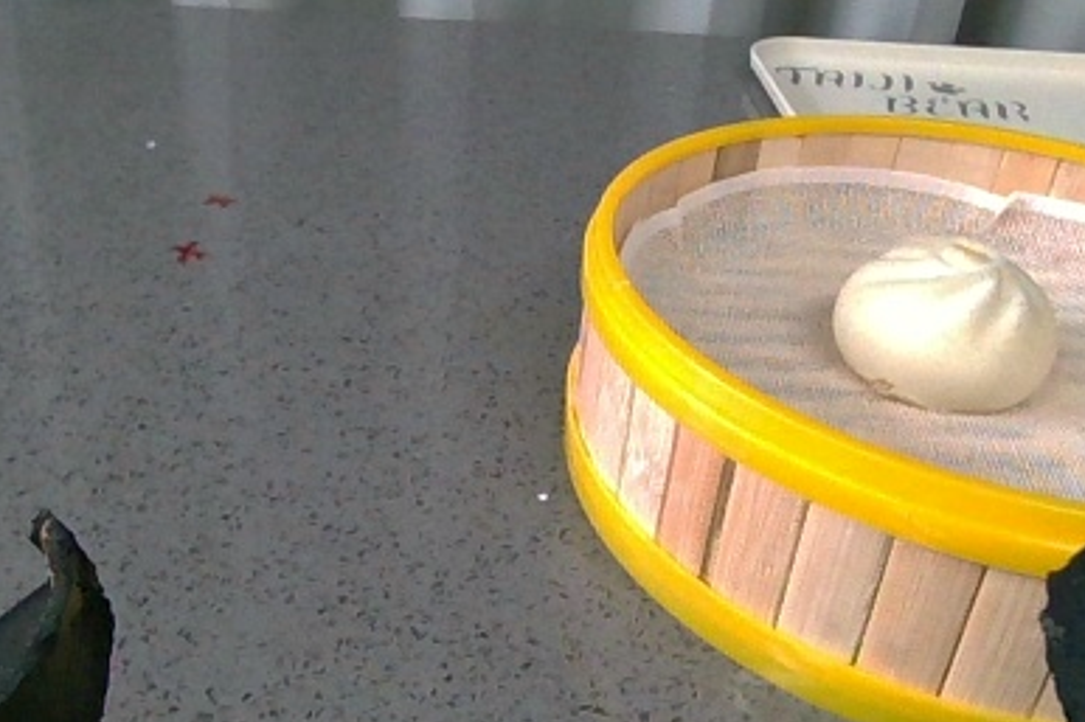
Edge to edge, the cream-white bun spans 5.7 cm.
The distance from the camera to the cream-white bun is 29.5 cm.
